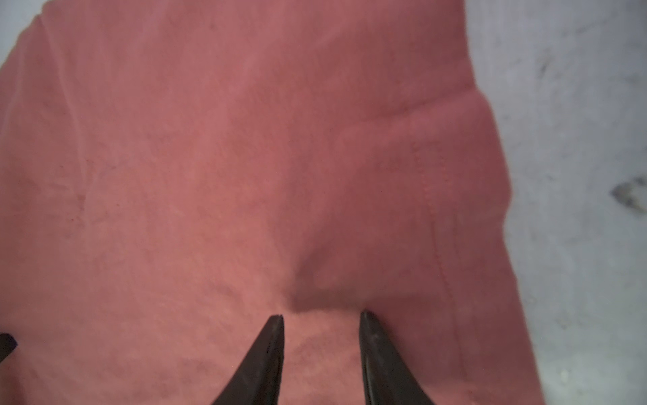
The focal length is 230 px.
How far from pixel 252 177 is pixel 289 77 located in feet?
0.14

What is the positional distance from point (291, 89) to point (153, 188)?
95mm

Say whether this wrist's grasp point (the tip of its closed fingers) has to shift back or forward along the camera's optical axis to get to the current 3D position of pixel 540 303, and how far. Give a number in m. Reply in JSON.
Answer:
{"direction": "back", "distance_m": 0.018}

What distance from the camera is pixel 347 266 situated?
96mm

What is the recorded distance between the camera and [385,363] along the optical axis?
6.7cm

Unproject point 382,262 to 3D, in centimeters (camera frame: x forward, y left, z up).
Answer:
(9.1, -2.5, -2.4)

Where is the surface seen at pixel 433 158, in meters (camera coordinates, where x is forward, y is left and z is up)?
(0.081, -0.040, 0.013)

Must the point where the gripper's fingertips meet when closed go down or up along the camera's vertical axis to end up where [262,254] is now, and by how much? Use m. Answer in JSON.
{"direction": "up", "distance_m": 0.025}

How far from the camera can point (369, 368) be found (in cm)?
7.9

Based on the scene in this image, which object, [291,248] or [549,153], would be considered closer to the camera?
[549,153]

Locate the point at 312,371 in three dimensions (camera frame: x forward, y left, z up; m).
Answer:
(0.108, 0.003, -0.077)

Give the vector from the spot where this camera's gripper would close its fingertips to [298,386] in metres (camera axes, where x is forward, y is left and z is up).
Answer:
(0.017, 0.010, -0.036)

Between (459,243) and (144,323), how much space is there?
7.25 inches

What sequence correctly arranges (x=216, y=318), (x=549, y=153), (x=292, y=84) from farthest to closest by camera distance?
(x=216, y=318) > (x=292, y=84) > (x=549, y=153)

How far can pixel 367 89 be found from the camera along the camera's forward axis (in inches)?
3.30

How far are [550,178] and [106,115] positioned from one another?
209 millimetres

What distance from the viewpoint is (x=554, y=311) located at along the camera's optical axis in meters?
0.07

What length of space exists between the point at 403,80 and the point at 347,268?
0.233 ft

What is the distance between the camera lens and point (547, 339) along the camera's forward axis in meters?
0.08

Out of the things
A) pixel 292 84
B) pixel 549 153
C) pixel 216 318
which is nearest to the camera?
pixel 549 153

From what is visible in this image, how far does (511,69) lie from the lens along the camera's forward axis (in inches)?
2.81

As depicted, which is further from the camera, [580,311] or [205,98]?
[205,98]

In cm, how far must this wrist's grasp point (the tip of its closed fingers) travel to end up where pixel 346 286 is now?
2.0

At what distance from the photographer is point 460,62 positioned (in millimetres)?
75

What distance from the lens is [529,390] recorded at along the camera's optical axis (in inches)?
3.13

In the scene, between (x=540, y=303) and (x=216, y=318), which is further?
(x=216, y=318)

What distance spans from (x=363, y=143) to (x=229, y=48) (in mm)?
71
